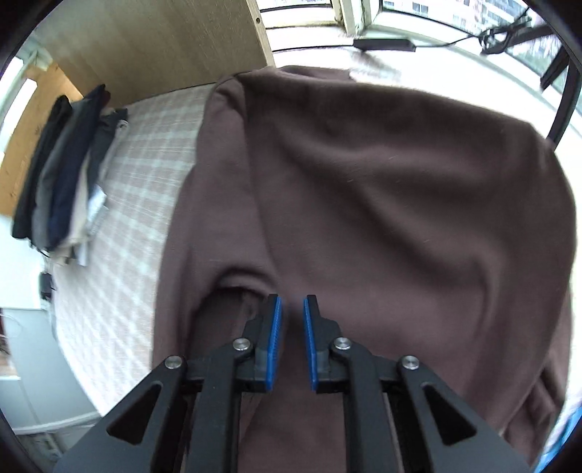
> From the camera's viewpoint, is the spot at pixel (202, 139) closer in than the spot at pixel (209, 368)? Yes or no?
No.
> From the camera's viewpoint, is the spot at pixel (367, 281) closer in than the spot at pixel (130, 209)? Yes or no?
Yes.
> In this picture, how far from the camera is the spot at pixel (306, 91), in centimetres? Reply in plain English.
It's 15.7 cm away.
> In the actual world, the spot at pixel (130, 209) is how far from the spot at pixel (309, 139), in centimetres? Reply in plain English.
About 23.9 cm apart.
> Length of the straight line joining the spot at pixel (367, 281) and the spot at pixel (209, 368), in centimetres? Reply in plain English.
About 12.1 cm apart.
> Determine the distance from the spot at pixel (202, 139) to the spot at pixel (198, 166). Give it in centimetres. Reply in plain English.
Somewhere around 3.0 cm.
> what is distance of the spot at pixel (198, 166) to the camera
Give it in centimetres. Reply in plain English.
I'd estimate 17.1 cm.
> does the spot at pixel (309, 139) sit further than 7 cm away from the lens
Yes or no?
Yes.
